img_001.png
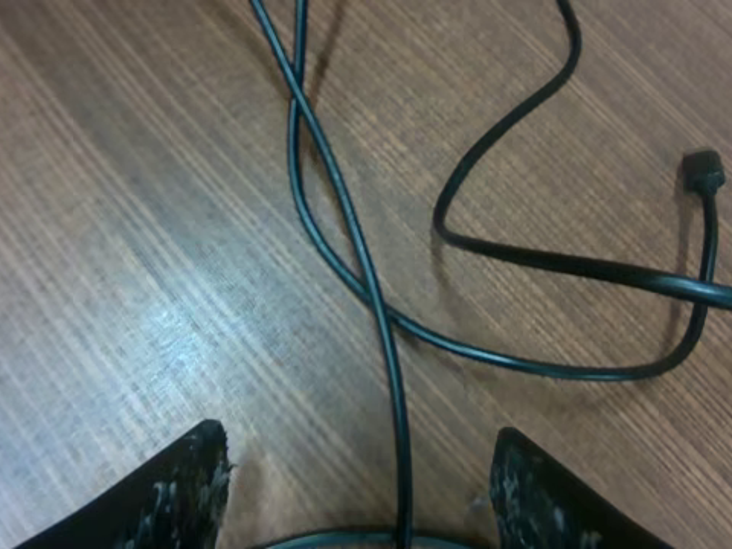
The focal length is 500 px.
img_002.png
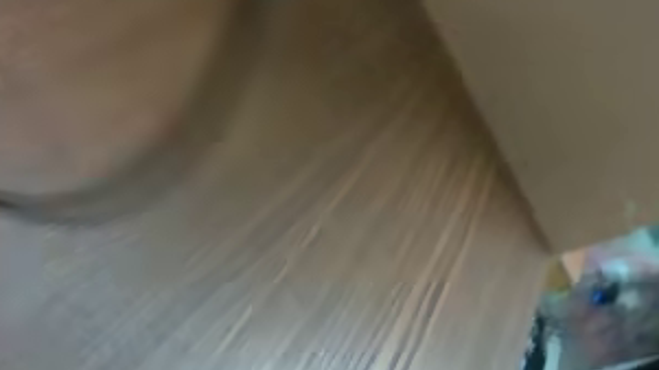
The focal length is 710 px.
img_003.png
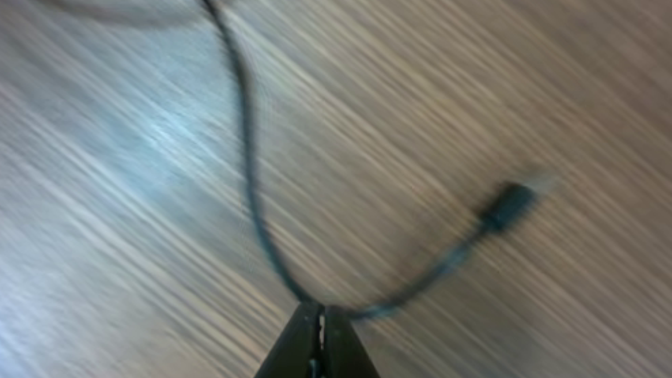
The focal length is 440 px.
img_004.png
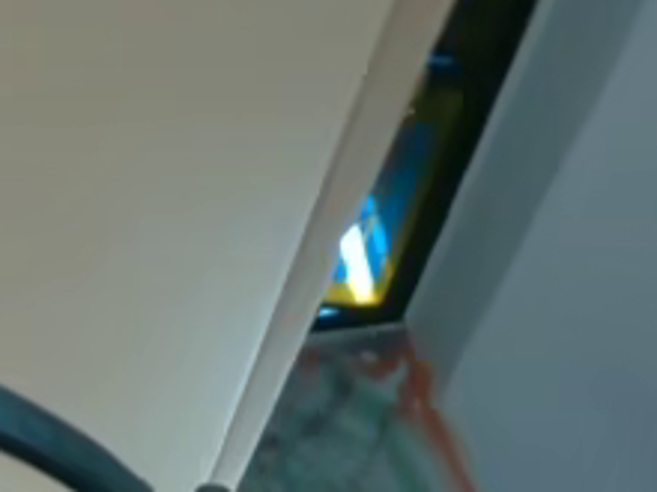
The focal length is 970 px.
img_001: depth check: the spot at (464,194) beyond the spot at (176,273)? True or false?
True.
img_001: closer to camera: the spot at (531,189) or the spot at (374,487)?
The spot at (374,487).
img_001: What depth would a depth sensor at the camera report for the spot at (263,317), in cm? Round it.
14 centimetres.
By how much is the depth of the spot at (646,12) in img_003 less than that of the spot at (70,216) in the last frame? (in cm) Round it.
34 centimetres.
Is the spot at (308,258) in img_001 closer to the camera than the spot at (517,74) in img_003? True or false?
True.
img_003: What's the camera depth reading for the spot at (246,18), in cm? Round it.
16 centimetres.
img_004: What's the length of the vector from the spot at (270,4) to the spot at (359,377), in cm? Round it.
285 centimetres.
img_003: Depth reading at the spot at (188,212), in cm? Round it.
16 centimetres.
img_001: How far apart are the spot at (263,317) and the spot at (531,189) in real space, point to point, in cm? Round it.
10 centimetres.
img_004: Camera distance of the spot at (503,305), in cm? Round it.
303 centimetres.
